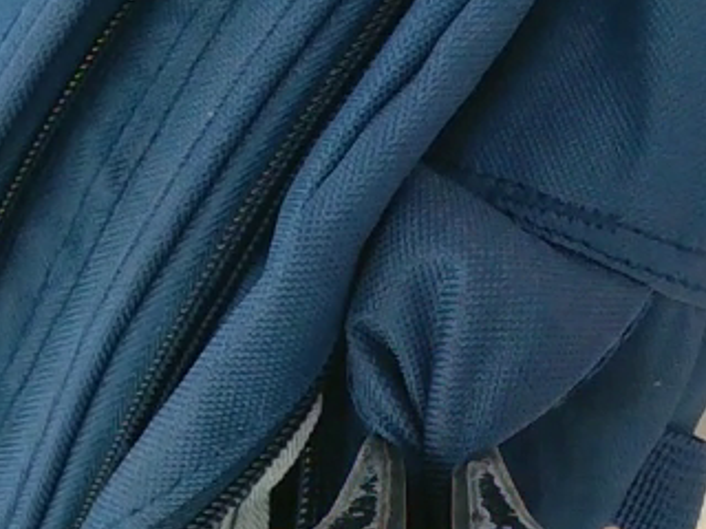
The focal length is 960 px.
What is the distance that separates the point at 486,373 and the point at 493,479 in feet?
0.050

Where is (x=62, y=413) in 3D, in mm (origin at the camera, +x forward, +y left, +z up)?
(142, 41, -22)

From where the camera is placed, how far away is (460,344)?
0.407ft

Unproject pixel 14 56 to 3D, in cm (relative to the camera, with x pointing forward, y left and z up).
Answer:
(14.3, 4.7, 2.9)

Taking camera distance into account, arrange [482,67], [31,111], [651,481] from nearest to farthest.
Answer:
[482,67] → [31,111] → [651,481]

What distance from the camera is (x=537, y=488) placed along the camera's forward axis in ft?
0.491

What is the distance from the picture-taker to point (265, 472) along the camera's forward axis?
13.6cm

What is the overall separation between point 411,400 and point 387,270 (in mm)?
18

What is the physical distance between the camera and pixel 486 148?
13.5 cm

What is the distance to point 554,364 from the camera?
5.08 inches

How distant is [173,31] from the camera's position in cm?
13.8

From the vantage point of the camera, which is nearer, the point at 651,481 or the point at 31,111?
the point at 31,111

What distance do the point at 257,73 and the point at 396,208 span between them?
0.082 feet

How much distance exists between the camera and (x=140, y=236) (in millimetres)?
137

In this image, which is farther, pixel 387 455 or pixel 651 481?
pixel 651 481

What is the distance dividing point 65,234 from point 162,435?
3.6cm

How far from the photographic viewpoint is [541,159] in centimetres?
13.5

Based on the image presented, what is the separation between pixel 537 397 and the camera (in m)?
0.129

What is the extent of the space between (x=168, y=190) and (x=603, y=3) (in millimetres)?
68

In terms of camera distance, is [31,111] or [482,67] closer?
[482,67]

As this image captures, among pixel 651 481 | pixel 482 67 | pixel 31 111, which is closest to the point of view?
pixel 482 67

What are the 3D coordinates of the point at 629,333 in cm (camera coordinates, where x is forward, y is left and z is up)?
(14.2, -4.3, -1.1)
